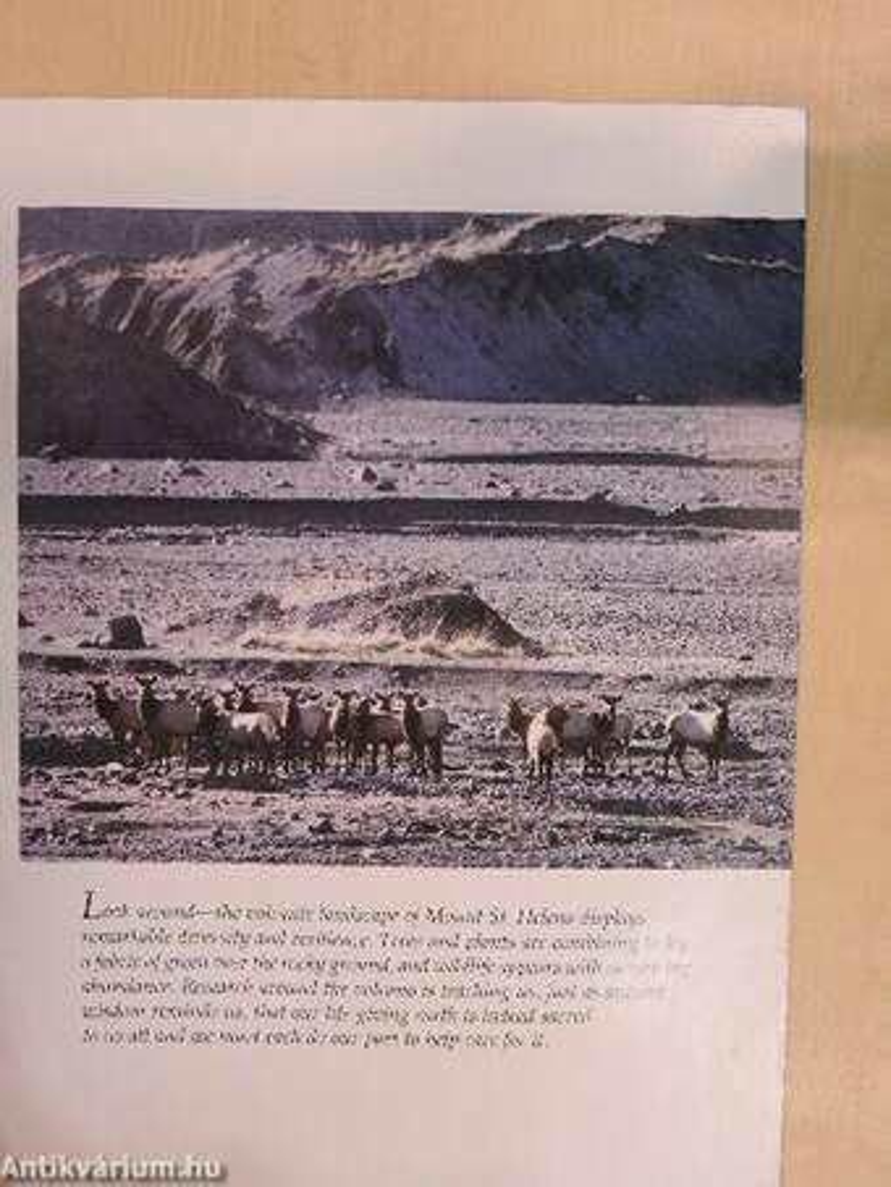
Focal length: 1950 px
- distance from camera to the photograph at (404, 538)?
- 49.6 cm
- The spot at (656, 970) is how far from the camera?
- 50.0 cm
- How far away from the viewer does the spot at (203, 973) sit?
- 50.1 cm
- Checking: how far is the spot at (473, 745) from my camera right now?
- 49.8 cm
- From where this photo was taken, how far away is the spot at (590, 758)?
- 49.9 cm
